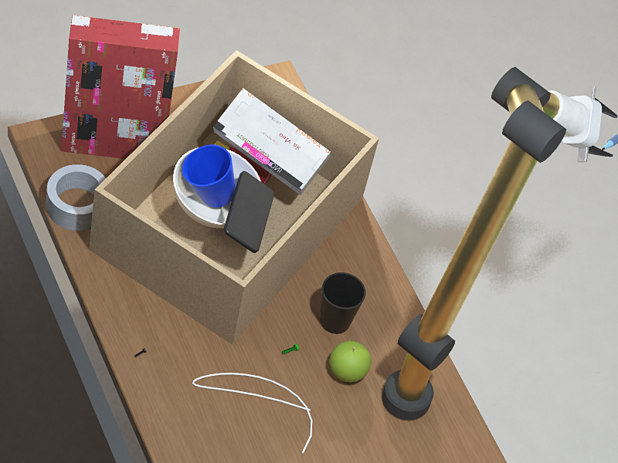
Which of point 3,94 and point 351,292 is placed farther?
point 3,94

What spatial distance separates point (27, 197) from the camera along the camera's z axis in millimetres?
4198

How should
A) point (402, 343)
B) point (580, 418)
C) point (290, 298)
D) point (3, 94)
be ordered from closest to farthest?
point (402, 343)
point (290, 298)
point (580, 418)
point (3, 94)

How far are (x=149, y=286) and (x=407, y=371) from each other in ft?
1.54

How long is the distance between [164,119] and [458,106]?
1351 mm

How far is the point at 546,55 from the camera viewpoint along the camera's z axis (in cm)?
466.7

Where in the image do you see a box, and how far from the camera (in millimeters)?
[117,85], 3255 millimeters

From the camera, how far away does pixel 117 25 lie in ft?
10.49

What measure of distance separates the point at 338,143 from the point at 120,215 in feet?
1.41

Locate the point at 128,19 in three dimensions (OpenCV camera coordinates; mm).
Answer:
(-422, -496, 4541)

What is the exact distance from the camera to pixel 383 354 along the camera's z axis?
3.25 m

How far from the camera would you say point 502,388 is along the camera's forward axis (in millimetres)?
4084

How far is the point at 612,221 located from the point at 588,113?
1.36 meters

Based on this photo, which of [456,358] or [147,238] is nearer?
[147,238]

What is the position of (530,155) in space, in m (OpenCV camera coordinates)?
(0.315, -0.108, 2.757)

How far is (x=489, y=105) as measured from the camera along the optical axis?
4547 millimetres

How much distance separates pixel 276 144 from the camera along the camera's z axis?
10.843ft

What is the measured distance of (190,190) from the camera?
3.29 m
